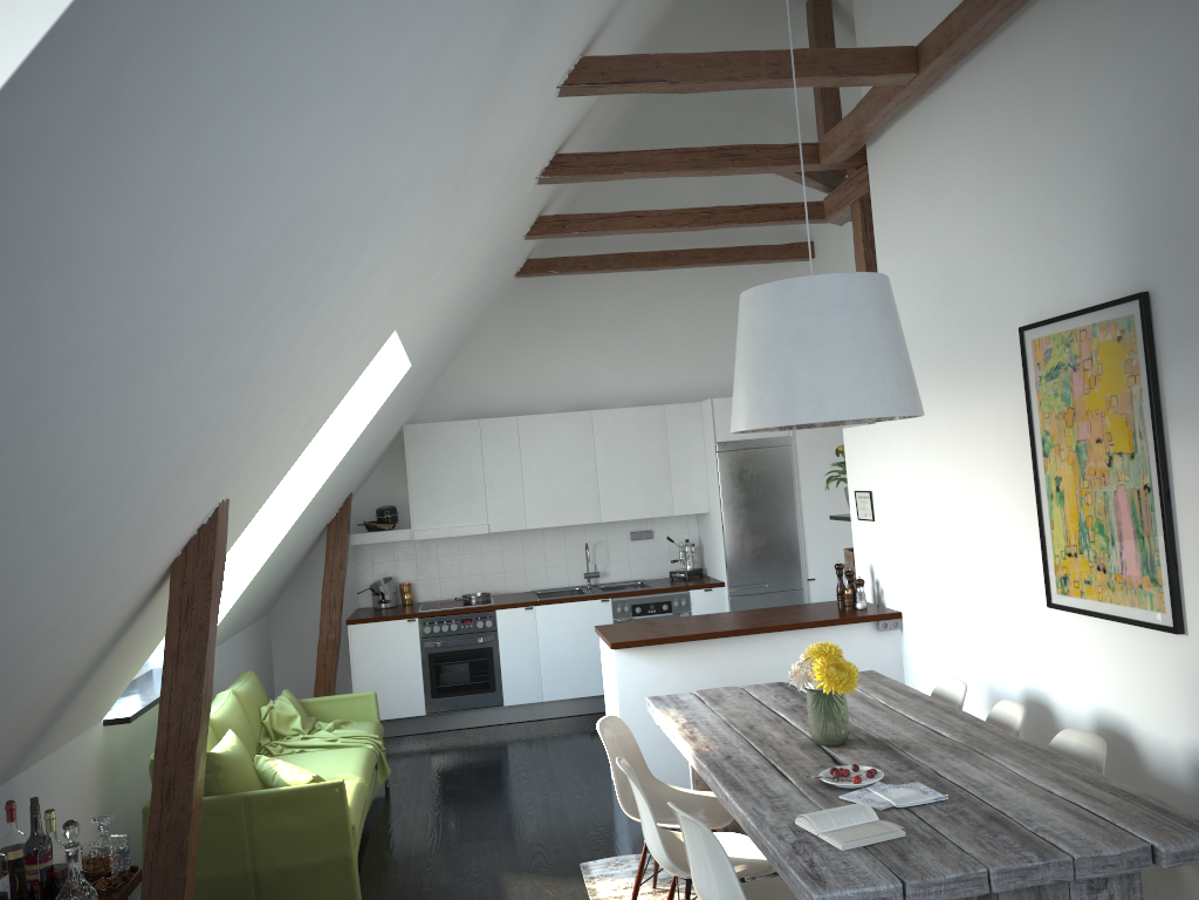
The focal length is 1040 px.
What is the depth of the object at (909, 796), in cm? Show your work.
Endpoints: (869, 789), (948, 797)
Real span ≈ 24.0 cm
Span in the image = √((948 − 869)² + (797 − 789)²) = 79 px
Depth = focal length × real span ÷ span in the image = 1040 × 24.0 ÷ 79 = 315.9 cm
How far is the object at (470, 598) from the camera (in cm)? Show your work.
Endpoints: (454, 599), (491, 596)
Real span ≈ 29.5 cm
Span in the image = √((491 − 454)² + (599 − 596)²) = 37 px
Depth = focal length × real span ÷ span in the image = 1040 × 29.5 ÷ 37 = 829.2 cm
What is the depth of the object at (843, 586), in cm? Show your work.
Endpoints: (841, 563), (845, 611)
Real span ≈ 28.9 cm
Span in the image = √((845 − 841)² + (611 − 563)²) = 48 px
Depth = focal length × real span ÷ span in the image = 1040 × 28.9 ÷ 48 = 626.2 cm
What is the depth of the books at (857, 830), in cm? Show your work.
Endpoints: (795, 821), (905, 834)
Real span ≈ 31.2 cm
Span in the image = √((905 − 795)² + (834 − 821)²) = 111 px
Depth = focal length × real span ÷ span in the image = 1040 × 31.2 ÷ 111 = 292.3 cm
